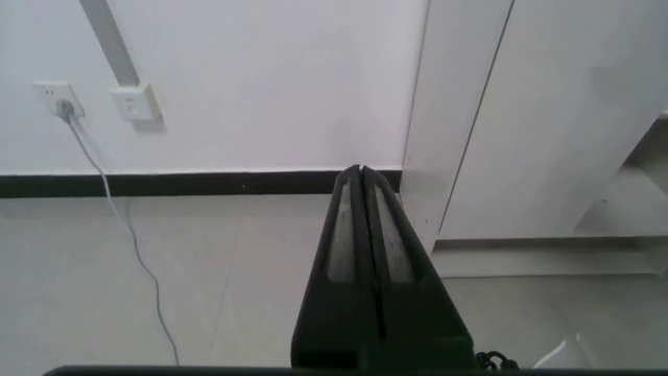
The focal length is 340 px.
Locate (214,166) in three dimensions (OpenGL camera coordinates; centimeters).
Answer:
(-29.9, 6.6, -88.3)

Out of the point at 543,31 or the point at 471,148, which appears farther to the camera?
the point at 471,148

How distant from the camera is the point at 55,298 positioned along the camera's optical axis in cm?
74.3

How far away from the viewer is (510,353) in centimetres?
68.3

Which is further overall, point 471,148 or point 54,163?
point 54,163

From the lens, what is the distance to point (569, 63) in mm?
436

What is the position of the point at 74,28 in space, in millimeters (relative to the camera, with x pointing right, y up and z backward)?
(-493, 316, -656)

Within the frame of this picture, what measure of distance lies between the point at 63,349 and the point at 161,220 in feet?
1.083

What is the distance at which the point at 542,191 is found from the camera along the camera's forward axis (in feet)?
1.968

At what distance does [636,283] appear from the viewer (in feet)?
2.633

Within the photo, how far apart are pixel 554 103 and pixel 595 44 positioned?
8.3cm

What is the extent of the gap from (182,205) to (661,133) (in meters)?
1.158

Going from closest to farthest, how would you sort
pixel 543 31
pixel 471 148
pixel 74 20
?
1. pixel 543 31
2. pixel 471 148
3. pixel 74 20

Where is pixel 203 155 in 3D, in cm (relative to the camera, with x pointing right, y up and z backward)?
(-32.1, 9.4, -86.0)

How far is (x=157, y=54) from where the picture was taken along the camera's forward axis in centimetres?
69.4

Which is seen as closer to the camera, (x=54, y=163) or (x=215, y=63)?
(x=215, y=63)

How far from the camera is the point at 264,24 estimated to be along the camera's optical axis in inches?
26.19

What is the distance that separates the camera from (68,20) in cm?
64.6

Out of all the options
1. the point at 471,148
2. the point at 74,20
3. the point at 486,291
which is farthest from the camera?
the point at 486,291

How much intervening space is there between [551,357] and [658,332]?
0.865 feet

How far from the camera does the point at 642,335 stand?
0.716 metres

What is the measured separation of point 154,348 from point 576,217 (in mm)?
873

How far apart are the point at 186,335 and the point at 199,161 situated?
1.357 feet
